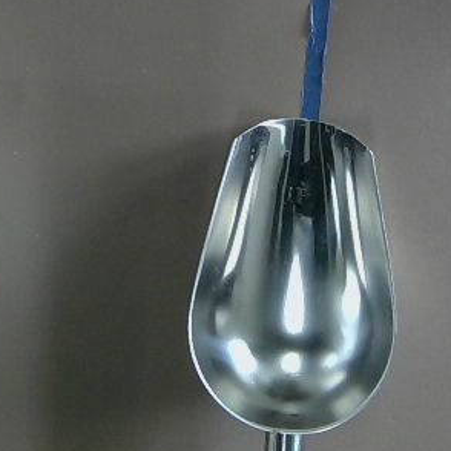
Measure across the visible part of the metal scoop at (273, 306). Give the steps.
Real size ~ 9.7 cm
Endpoints: (190, 306), (393, 306)
Size in pixels = 393 - 190 = 203 px
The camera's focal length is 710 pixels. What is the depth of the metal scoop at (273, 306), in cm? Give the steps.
Depth = focal length * real size / size in pixels = 710 * 9.7 / 203 = 33.9 cm
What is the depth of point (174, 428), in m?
0.379
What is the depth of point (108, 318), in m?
0.381
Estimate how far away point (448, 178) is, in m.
0.366
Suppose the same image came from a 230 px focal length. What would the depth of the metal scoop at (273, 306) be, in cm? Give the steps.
Depth = focal length * real size / size in pixels = 230 * 9.7 / 203 = 11.0 cm
